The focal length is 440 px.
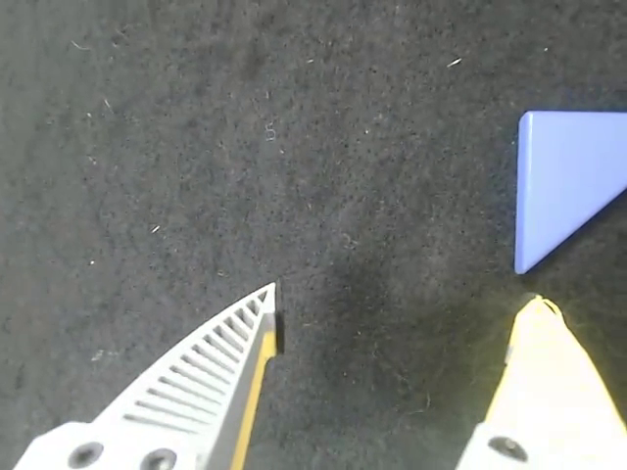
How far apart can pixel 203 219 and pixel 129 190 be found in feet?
0.095

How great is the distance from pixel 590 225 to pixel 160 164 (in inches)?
5.38

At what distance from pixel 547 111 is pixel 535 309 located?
57mm

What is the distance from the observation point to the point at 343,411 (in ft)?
0.445

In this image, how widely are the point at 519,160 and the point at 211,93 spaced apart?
4.02 inches

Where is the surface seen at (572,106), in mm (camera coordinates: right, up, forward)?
(81, 37, 135)

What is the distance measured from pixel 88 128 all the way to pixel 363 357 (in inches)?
4.89

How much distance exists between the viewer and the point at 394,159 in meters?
0.141

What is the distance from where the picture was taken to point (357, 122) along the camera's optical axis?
0.474 feet

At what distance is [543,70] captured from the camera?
13.8 cm

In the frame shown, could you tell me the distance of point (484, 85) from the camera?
140mm

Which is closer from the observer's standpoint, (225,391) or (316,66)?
(225,391)

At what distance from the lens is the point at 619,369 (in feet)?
0.413

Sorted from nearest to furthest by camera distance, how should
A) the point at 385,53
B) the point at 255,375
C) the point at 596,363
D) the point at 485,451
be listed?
1. the point at 485,451
2. the point at 255,375
3. the point at 596,363
4. the point at 385,53

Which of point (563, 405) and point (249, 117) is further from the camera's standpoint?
point (249, 117)

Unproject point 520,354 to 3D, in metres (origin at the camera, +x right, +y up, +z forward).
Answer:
(0.048, -0.028, 0.099)

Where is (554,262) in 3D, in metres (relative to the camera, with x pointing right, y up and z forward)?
(0.073, -0.010, 0.131)

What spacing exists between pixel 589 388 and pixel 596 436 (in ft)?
0.046

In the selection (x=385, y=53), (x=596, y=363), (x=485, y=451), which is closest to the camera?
(x=485, y=451)

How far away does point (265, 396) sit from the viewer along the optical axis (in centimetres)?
14.0

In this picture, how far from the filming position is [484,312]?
0.132m

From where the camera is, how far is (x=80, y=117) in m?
0.162

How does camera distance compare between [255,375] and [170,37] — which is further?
[170,37]
